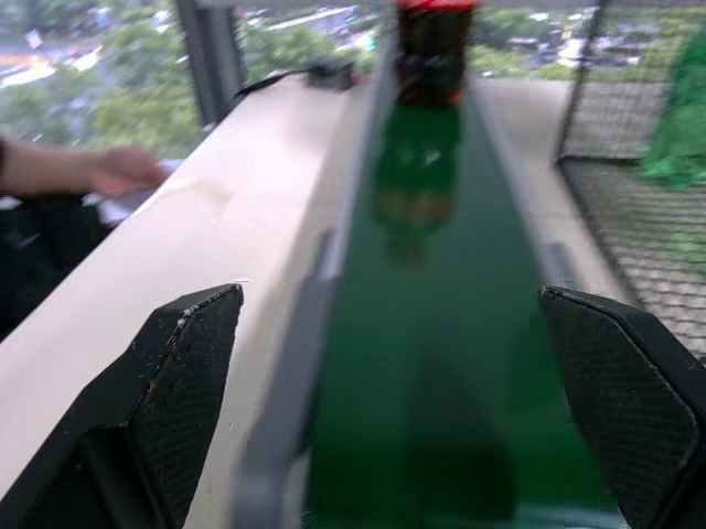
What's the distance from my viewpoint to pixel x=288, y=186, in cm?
Approx. 35.2cm

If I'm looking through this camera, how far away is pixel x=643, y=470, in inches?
Approx. 2.6in

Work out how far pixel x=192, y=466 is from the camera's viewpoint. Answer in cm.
Approx. 7.2cm

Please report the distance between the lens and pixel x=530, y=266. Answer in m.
Approx. 0.162m

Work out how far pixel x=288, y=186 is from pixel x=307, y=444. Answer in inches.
Approx. 10.5in

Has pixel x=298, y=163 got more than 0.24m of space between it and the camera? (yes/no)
Yes

